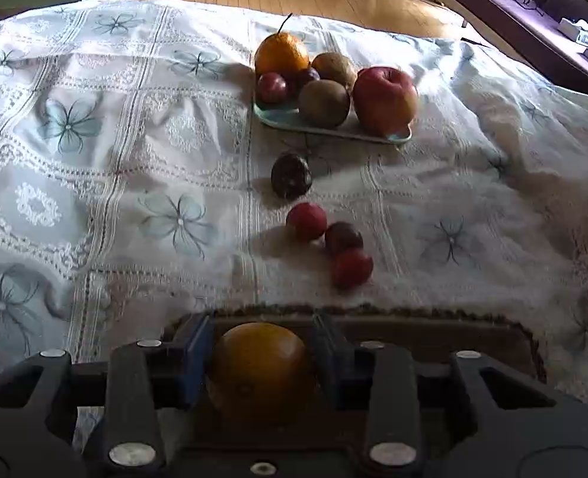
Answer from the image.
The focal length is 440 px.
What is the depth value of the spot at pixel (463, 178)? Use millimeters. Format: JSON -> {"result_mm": 510}
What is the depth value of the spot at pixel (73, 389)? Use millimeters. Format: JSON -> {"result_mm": 87}
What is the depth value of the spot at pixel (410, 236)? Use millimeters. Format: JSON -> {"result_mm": 439}
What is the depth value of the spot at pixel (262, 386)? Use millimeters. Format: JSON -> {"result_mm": 124}
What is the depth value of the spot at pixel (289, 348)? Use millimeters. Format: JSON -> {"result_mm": 132}
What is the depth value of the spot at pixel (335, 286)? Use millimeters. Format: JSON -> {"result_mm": 377}
